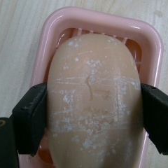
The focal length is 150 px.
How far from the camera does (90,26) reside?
0.364ft

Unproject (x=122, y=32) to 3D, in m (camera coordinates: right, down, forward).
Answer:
(0.028, -0.037, 0.111)

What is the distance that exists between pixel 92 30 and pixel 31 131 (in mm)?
83

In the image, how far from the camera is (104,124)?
7.3cm

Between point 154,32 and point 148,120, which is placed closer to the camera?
point 148,120

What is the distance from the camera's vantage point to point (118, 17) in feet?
0.349

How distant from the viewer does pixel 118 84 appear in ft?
0.253

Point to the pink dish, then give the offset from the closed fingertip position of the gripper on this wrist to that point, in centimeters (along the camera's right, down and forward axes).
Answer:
(155, 45), offset (4.3, -3.4, -0.9)

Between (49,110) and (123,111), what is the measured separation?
1.51 inches

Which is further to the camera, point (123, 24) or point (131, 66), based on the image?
point (123, 24)

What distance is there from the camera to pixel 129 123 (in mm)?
76

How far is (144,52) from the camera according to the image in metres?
0.112

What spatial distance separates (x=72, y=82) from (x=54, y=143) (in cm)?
3.2

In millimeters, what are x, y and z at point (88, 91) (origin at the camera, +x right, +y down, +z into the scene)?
(2, 4, 75)

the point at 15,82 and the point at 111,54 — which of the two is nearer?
the point at 111,54

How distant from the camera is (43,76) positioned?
100 mm

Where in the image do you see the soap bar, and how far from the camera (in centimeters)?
(93,101), 7.4 centimeters

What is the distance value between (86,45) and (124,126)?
0.046m

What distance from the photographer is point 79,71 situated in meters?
0.078
